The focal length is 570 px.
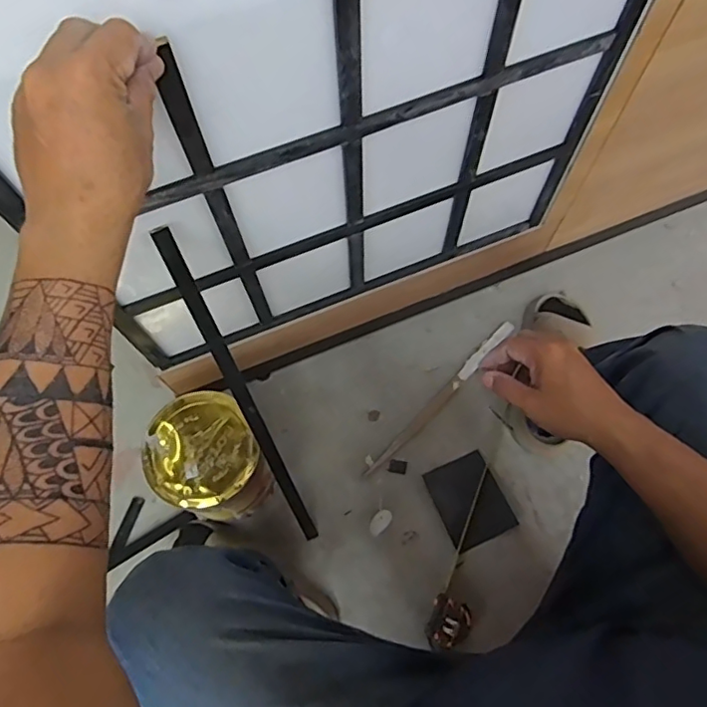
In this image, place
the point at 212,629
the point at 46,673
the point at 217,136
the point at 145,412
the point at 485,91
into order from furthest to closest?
the point at 145,412, the point at 485,91, the point at 217,136, the point at 212,629, the point at 46,673

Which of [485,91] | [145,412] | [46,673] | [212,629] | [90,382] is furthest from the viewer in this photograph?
[145,412]

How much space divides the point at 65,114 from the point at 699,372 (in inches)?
20.46

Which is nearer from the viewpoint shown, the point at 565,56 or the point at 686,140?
the point at 565,56

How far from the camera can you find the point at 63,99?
0.32 metres

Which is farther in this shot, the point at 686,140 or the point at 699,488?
the point at 686,140

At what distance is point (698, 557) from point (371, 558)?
0.56 metres

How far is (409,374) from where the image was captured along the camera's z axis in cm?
104.1

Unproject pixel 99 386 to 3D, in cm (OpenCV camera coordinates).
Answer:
(-14.7, 1.9, 33.1)

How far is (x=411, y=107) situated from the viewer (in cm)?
55.9

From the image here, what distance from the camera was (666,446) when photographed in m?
0.50

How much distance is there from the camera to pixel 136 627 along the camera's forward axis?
42.8 cm

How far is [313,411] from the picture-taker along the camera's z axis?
3.326ft

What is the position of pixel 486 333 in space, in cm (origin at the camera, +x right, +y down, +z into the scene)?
(24.6, -3.8, 106.3)

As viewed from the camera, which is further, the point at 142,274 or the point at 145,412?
the point at 145,412

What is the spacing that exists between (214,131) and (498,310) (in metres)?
0.72

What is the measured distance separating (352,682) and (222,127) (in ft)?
1.56

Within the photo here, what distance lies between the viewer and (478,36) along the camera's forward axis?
0.53m

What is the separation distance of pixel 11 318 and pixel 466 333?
84.4 cm

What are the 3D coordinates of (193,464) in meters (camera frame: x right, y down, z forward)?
(-0.219, 0.152, 0.789)

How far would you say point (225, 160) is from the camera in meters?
0.52

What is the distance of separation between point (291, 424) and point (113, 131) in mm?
714

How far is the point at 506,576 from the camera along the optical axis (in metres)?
0.91
